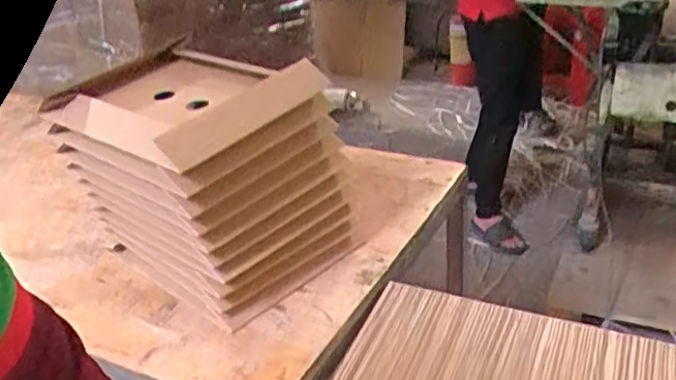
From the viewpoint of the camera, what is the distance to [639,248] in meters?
2.082

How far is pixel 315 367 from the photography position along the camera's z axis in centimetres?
72.8

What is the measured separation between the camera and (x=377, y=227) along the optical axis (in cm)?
100.6

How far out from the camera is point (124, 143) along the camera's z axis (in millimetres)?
760

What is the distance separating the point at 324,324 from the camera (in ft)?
2.596

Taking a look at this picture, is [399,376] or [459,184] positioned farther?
[459,184]

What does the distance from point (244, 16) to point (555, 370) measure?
2231 mm

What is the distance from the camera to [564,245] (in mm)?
2183

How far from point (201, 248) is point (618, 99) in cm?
169.8

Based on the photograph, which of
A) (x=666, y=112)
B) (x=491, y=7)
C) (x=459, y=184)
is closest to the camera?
(x=459, y=184)

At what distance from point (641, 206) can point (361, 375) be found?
68.30 inches

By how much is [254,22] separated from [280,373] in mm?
2171

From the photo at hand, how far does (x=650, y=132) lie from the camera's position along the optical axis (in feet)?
7.174

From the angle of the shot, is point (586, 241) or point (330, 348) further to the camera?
point (586, 241)

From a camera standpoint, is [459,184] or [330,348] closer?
[330,348]

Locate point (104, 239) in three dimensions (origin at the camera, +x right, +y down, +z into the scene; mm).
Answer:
(-356, 75, 1006)

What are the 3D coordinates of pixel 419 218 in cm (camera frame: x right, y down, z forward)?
(12.9, 4.5, 104.2)

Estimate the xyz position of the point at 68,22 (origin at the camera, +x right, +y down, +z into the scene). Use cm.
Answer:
(-97.1, -60.5, 237.1)

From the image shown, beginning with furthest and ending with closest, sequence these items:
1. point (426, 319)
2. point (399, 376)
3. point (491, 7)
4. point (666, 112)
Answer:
point (491, 7) > point (666, 112) > point (426, 319) > point (399, 376)

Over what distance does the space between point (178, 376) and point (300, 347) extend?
139 mm

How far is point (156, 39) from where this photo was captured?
223.6 centimetres

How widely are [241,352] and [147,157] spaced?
24.6cm

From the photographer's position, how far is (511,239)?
8.033ft
